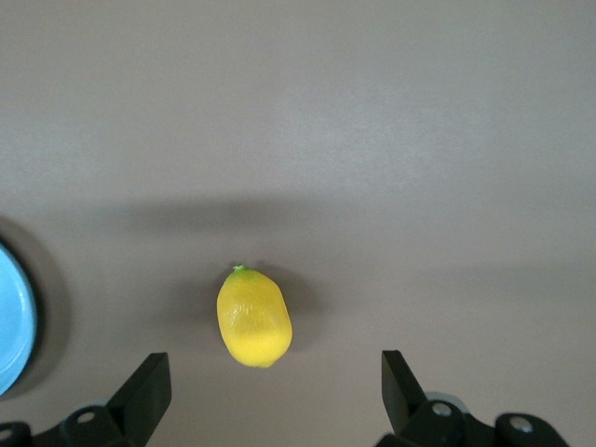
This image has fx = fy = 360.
The lemon is to the right of the end effector, true?

no

What distance separates the lemon from the camera (inches)? No need to be exact.

~12in

